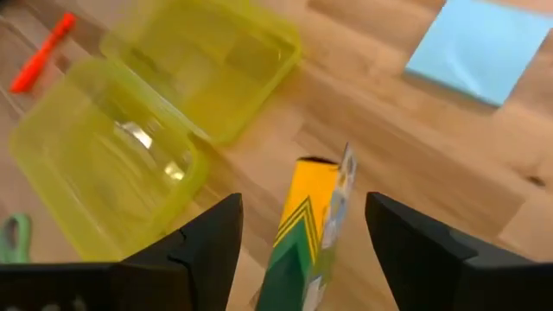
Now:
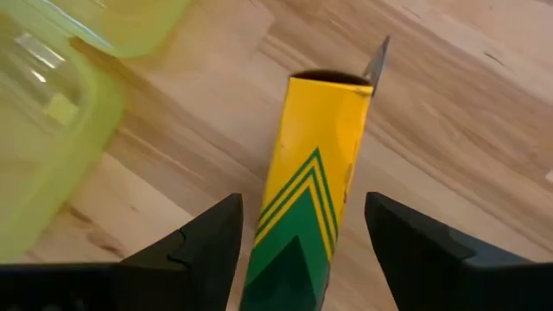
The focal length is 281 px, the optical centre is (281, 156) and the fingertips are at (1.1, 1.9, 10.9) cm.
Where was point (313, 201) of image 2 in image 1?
[305, 225]
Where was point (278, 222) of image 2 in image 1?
[285, 235]
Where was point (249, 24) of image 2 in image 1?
[289, 125]
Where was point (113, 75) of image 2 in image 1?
[207, 154]
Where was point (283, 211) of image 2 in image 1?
[288, 230]
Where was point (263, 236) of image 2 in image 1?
[277, 243]
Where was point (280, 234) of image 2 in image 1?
[286, 242]
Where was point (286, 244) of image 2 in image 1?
[289, 247]
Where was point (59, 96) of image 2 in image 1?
[175, 167]
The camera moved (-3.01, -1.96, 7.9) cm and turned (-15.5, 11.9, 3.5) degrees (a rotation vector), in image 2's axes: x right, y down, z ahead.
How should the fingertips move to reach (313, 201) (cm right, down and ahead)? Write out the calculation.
Same point in image 1: (305, 225)
Lens distortion: small
Corrected for the turn = (305, 225) rotated by (15.5, -11.9, -3.5) degrees = (248, 148)
Parallax in x = 248 - 313 = -65 px
Pixels from centre = 248 - 281 = -33 px
Depth = (focal length * move right - pixels from centre * move ahead) / parallax = (281 * (-3.01) - (-33) * 7.9) / (-65) = (-845.81 - (-260.7)) / (-65) = -585.11 / (-65) = 9.0 cm
Right of the camera = (x - centre x) * depth / focal length = (313 - 281) * 9.0 / 281 = 1.0 cm
Down from the camera = (y - centre y) * depth / focal length = (201 - 156) * 9.0 / 281 = 1.4 cm
Offset = (right, down, depth) - fingertips = (1.0, 1.4, 9.0) - (1.1, 1.9, 10.9) = (-0.1, -0.5, -1.9) cm
Between the fingers? maybe
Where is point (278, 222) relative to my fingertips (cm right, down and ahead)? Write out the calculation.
Same point in image 1: (285, 235)
Lens distortion: small
Corrected for the turn = (285, 235) rotated by (15.5, -11.9, -3.5) degrees = (229, 159)
Parallax in y = 159 - 222 = -63 px
Pixels from centre = 159 - 156 = 3 px
Depth = (focal length * move down - pixels from centre * move ahead) / parallax = (281 * (-1.96) - 3 * 7.9) / (-63) = (-550.76 - 23.7) / (-63) = -574.46 / (-63) = 9.1 cm
Right of the camera = (x - centre x) * depth / focal length = (278 - 281) * 9.1 / 281 = -0.1 cm
Down from the camera = (y - centre y) * depth / focal length = (222 - 156) * 9.1 / 281 = 2.1 cm
Offset = (right, down, depth) - fingertips = (-0.1, 2.1, 9.1) - (1.1, 1.9, 10.9) = (-1.2, 0.2, -1.8) cm
Between the fingers? yes
